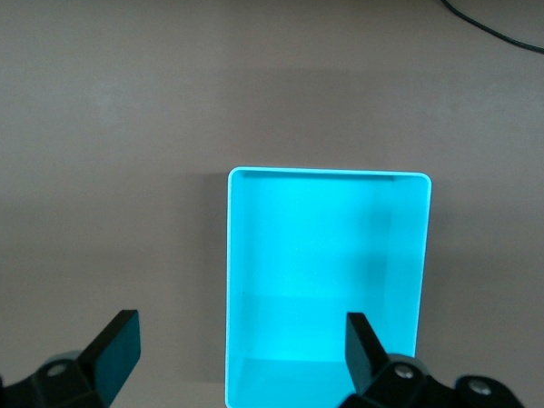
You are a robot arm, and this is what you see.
Query: Estimate the left/right move needed to align the gripper with the turquoise bin located at [326, 243]. (Unit: cm)
Result: Right: 10.0 cm
Query: How far away along the pointing direction is the turquoise bin located at [326, 243] from the gripper fingertips (cm)?
Result: 35.6 cm
